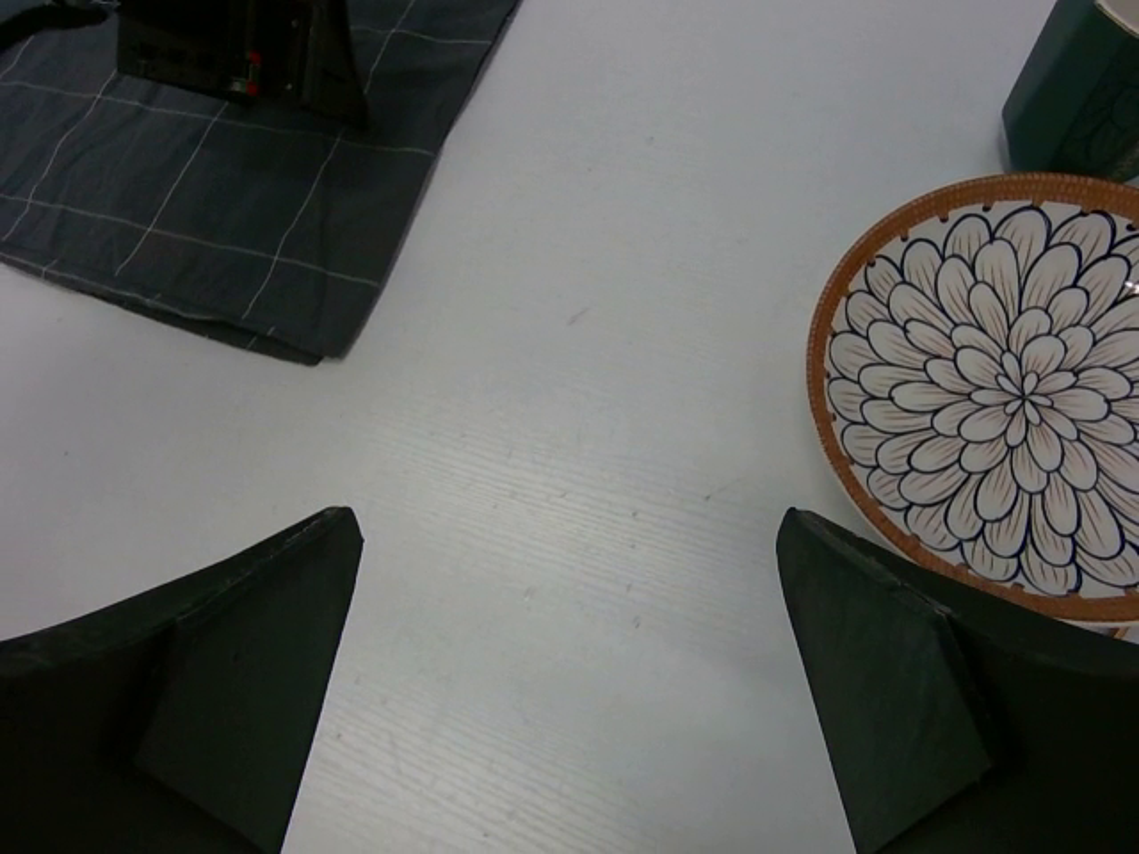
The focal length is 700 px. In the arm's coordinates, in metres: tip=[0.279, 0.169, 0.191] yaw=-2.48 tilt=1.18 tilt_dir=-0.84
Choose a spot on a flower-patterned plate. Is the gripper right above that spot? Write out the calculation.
Flower-patterned plate: pixel (997, 401)
Where the gripper would land: (633, 597)
Error right in the picture ≈ 0.171 m
Error up in the picture ≈ 0.085 m
Picture right, in the arm's axes = (cos(yaw), sin(yaw)) = (cos(-2.48), sin(-2.48)) = (-0.789, -0.614)
Picture up, in the arm's axes = (-sin(yaw), cos(yaw)) = (0.614, -0.789)
Move = error right * picture right + error up * picture up = 0.171 * (-0.789, -0.614) + 0.085 * (0.614, -0.789) = (-0.083, -0.172) m
Target = tip + move = (0.279, 0.169) + (-0.083, -0.172) = (0.196, -0.003) m
Length of the move = sqrt((-0.083)^2 + (-0.172)^2) = 0.191 m
Lined up (within 0.02 m)? 0.191 >= 0.02, so no
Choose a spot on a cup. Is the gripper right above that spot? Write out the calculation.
Cup: pixel (1077, 89)
Where the gripper would land: (633, 597)
Error right in the picture ≈ 0.198 m
Error up in the picture ≈ 0.199 m
Picture right, in the arm's axes = (cos(yaw), sin(yaw)) = (cos(-2.48), sin(-2.48)) = (-0.789, -0.614)
Picture up, in the arm's axes = (-sin(yaw), cos(yaw)) = (0.614, -0.789)
Move = error right * picture right + error up * picture up = 0.198 * (-0.789, -0.614) + 0.199 * (0.614, -0.789) = (-0.034, -0.279) m
Target = tip + move = (0.279, 0.169) + (-0.034, -0.279) = (0.245, -0.110) m
Length of the move = sqrt((-0.034)^2 + (-0.279)^2) = 0.281 m
Lined up (within 0.02 m)? 0.281 >= 0.02, so no
